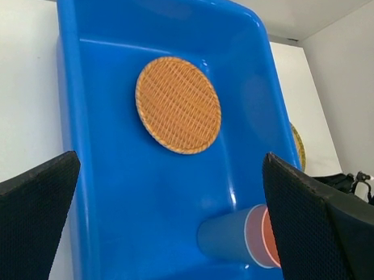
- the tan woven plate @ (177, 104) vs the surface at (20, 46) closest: The surface at (20, 46).
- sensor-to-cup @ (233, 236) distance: 46.4cm.
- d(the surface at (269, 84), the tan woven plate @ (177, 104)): 16.4cm.
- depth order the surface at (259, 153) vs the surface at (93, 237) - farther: The surface at (259, 153).
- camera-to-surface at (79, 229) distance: 31.0cm.
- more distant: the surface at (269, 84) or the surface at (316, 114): The surface at (316, 114).
